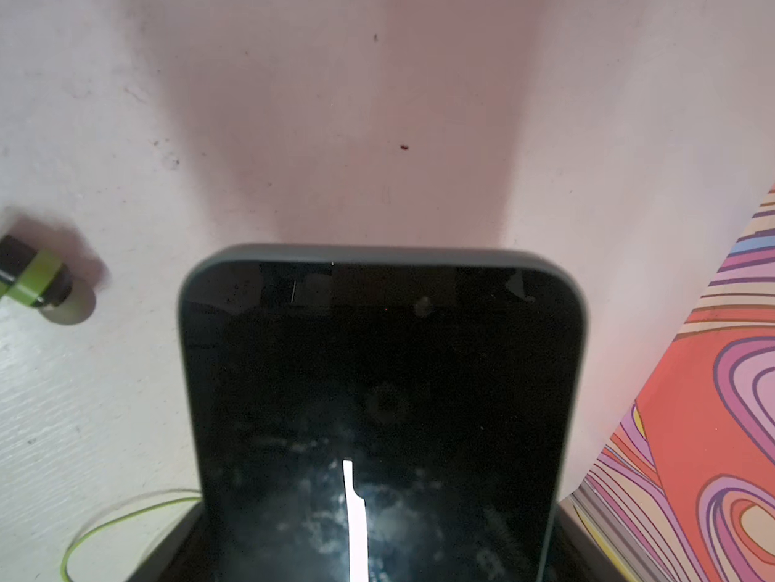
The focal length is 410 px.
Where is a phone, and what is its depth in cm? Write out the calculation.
Position in the image: (381, 371)
Edge pixels: (197, 457), (561, 457)
Size in pixels = 561 - 197 = 364 px
Actual size ≈ 7.1 cm
Depth = focal length * actual size / size in pixels = 410 * 7.1 / 364 = 8.0 cm
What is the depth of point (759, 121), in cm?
24.6
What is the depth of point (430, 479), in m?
0.08
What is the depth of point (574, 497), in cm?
78.9
